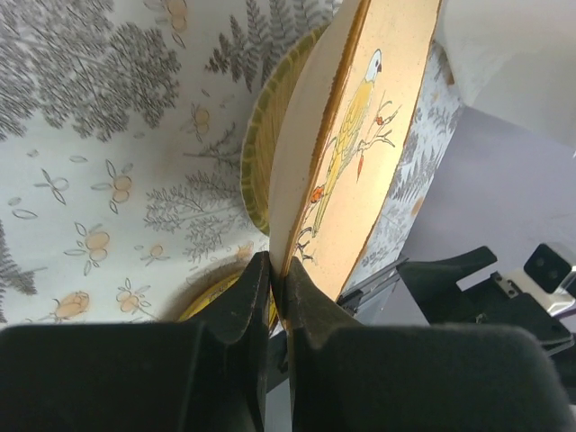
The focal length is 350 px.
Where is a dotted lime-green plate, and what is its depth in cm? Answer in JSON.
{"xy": [271, 107], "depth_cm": 22.6}
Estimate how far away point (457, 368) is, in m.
0.03
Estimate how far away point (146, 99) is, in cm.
18.3
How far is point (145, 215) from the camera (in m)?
0.22
